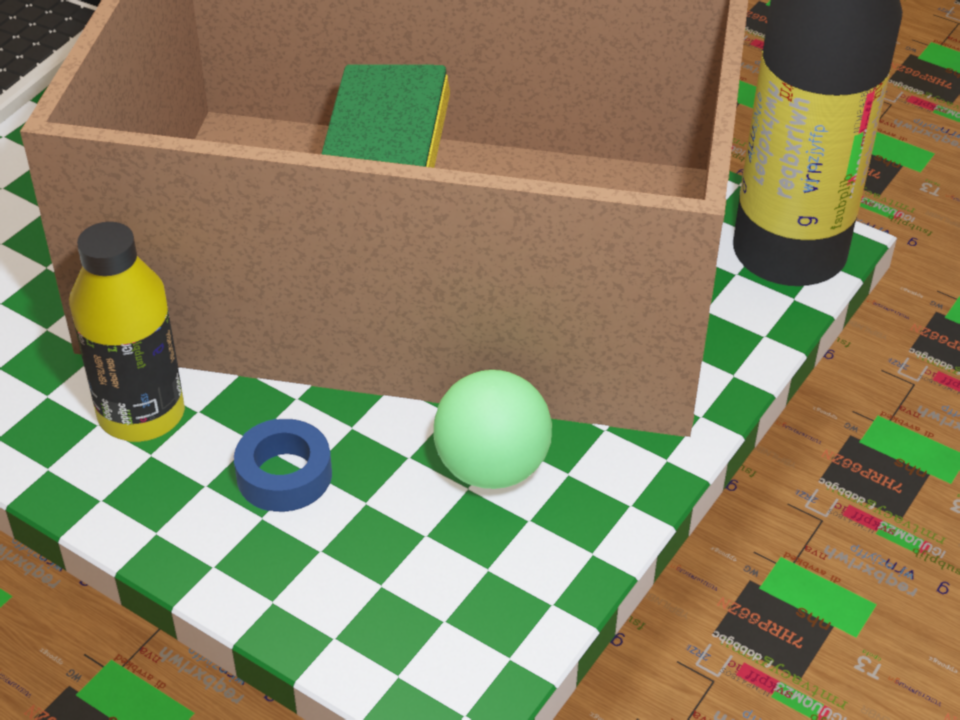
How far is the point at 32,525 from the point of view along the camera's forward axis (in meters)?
0.900

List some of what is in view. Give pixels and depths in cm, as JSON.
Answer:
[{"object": "sponge", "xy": [389, 114], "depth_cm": 101.7}, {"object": "ball", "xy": [492, 429], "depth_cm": 87.3}]

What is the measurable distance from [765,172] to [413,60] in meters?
0.261

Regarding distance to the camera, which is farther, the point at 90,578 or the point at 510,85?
the point at 510,85

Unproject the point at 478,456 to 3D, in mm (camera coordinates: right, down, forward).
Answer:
(-1, 52, 877)

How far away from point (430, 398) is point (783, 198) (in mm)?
251

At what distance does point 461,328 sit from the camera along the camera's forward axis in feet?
3.014

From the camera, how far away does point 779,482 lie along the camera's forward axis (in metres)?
1.865

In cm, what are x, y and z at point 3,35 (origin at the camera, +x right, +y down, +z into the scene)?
(-35.6, -24.2, 120.5)

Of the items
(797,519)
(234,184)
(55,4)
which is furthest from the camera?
(797,519)

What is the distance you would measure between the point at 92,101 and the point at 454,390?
275 mm

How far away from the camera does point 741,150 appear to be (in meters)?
2.303

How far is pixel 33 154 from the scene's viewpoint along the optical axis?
2.897ft

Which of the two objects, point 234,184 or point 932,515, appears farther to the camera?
point 932,515

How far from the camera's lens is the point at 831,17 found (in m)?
0.906

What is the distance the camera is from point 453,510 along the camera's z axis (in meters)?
0.908

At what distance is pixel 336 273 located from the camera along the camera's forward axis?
0.906 meters

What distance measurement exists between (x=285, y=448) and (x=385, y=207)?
0.162m
